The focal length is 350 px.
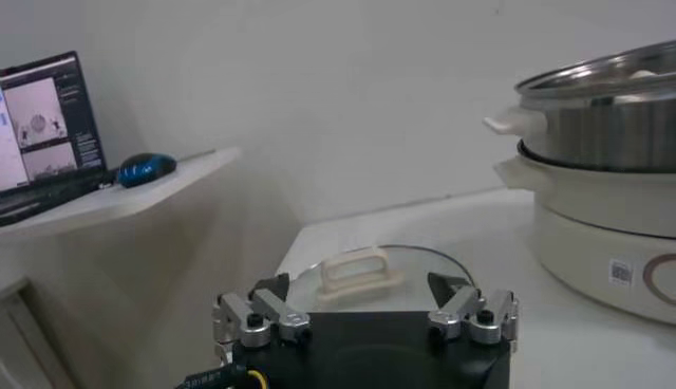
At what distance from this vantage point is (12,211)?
49.2 centimetres

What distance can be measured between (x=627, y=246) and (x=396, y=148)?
1.497ft

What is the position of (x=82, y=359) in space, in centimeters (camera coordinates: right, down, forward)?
(-78.5, 49.1, 104.3)

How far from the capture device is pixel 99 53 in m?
0.735

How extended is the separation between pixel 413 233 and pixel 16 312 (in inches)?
46.38

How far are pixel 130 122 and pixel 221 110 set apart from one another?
0.222 m

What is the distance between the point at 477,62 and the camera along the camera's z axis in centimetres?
63.8

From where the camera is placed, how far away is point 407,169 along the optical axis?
0.719 m

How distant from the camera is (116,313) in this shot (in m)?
0.963

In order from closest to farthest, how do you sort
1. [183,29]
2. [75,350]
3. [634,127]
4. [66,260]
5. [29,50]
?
[634,127] → [183,29] → [29,50] → [66,260] → [75,350]

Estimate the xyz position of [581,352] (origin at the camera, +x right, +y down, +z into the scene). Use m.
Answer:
(0.212, 0.136, 0.303)

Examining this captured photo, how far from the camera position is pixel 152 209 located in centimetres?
83.8

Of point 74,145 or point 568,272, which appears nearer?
point 568,272

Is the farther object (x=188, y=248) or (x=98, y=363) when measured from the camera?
(x=98, y=363)

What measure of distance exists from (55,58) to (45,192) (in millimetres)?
289

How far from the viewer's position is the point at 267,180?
76.9 centimetres

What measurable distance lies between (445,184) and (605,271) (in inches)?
16.15

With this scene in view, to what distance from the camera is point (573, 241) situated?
1.135 feet

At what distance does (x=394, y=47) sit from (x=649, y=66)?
37.9cm

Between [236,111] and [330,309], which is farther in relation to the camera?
[236,111]

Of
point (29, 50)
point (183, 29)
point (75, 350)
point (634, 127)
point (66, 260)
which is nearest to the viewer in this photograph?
point (634, 127)

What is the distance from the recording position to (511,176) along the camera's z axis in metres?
0.383

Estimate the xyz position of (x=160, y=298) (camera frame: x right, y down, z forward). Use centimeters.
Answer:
(-48.5, 26.9, 92.1)
